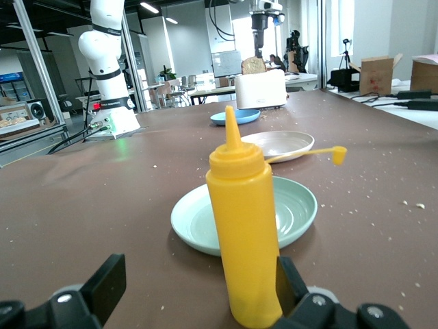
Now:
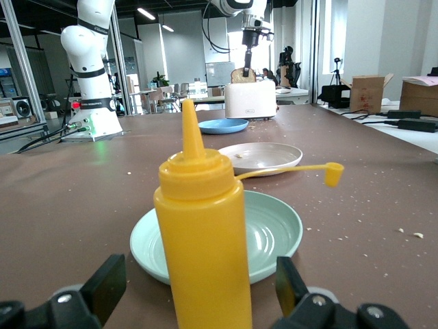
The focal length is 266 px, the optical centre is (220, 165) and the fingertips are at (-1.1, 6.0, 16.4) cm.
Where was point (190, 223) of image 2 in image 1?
[236, 194]
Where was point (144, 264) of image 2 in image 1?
[187, 238]
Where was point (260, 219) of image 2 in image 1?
[279, 199]
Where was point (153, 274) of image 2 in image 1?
[195, 245]
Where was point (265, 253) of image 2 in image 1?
[285, 227]
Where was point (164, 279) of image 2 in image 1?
[204, 249]
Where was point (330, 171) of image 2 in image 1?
[336, 153]
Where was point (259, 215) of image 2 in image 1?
[278, 196]
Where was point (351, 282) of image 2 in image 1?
[360, 246]
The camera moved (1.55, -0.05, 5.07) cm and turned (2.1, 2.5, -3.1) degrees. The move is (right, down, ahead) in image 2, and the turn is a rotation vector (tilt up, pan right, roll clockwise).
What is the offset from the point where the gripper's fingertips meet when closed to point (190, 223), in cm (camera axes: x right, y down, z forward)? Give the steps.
Same point in image 1: (236, 194)
Lens distortion: small
With the camera's turn undone = (236, 194) rotated by (-2.1, -2.5, 3.1) degrees = (223, 204)
Disparity in x = 223 - 190 = 33 px
Pixels from centre = 223 - 220 = 3 px
Depth = (focal length × move right - pixels from centre × move ahead) / disparity = (266 × 1.55 - 3 × 5.07) / 33 = (412.3 - 15.21) / 33 = 397.09 / 33 = 12.0 cm
Right of the camera = (x - centre x) × depth / focal length = (190 - 220) × 12.0 / 266 = -1.4 cm
Down from the camera = (y - centre y) × depth / focal length = (223 - 165) × 12.0 / 266 = 2.6 cm
From the fingertips = (right, down, depth) - fingertips = (-1.4, 2.6, 12.0) - (-1.1, 6.0, 16.4) = (-0.3, -3.4, -4.4) cm
Between the fingers? no
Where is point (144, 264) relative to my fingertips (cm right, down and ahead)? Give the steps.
Same point in image 1: (187, 238)
Lens distortion: small
With the camera's turn undone = (187, 238) rotated by (-2.1, -2.5, 3.1) degrees = (170, 247)
Disparity in x = 170 - 144 = 26 px
Pixels from centre = 170 - 220 = -50 px
Depth = (focal length × move right - pixels from centre × move ahead) / disparity = (266 × 1.55 - (-50) × 5.07) / 26 = (412.3 - (-253.5)) / 26 = 665.8 / 26 = 25.6 cm
Right of the camera = (x - centre x) × depth / focal length = (144 - 220) × 25.6 / 266 = -7.3 cm
Down from the camera = (y - centre y) × depth / focal length = (264 - 165) × 25.6 / 266 = 9.5 cm
From the fingertips = (right, down, depth) - fingertips = (-7.3, 9.5, 25.6) - (-1.1, 6.0, 16.4) = (-6.2, 3.5, 9.2) cm
Between the fingers? no
